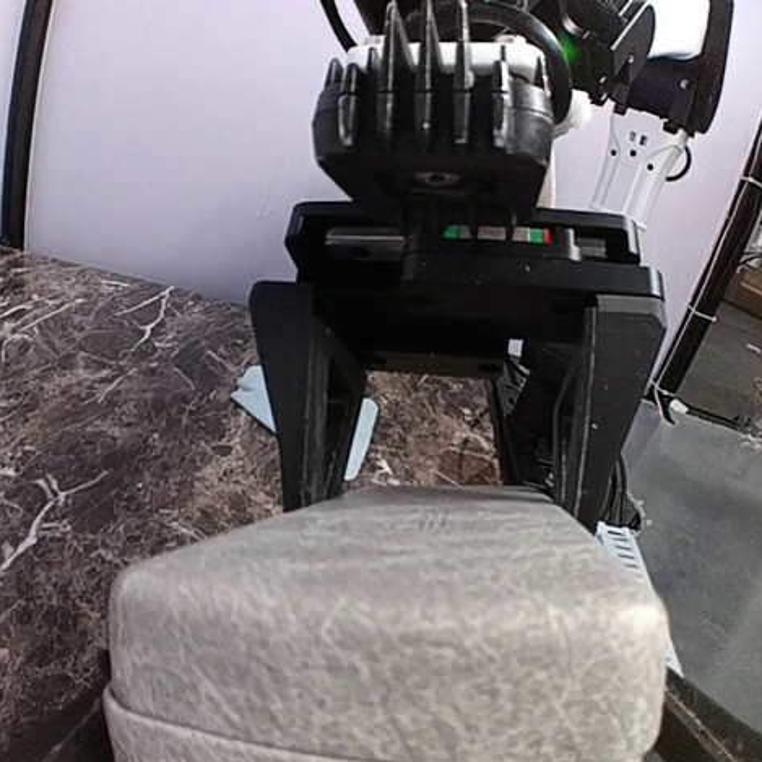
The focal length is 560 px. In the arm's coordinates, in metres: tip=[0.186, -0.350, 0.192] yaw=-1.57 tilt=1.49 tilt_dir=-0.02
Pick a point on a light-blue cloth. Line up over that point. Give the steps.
Light-blue cloth: at (251, 397)
Spot straight below the gripper: (386, 687)
Offset right in the image: about -0.074 m
Offset up in the image: about 0.382 m
Image right, in the arm's axes = (cos(yaw), sin(yaw)) = (cos(-1.57), sin(-1.57)) = (0.001, -1.000)
Image up, in the arm's axes = (-sin(yaw), cos(yaw)) = (1.000, 0.001)
Move = offset right * image right + offset up * image up = -0.074 * (0.001, -1.000) + 0.382 * (1.000, 0.001) = (0.382, 0.074) m
Goal = tip + move = (0.186, -0.350) + (0.382, 0.074) = (0.568, -0.276) m
Distance to move = sqrt(0.382^2 + 0.074^2) = 0.389 m
Lined up to begin with (within 0.02 m)? 0.389 >= 0.02, so no
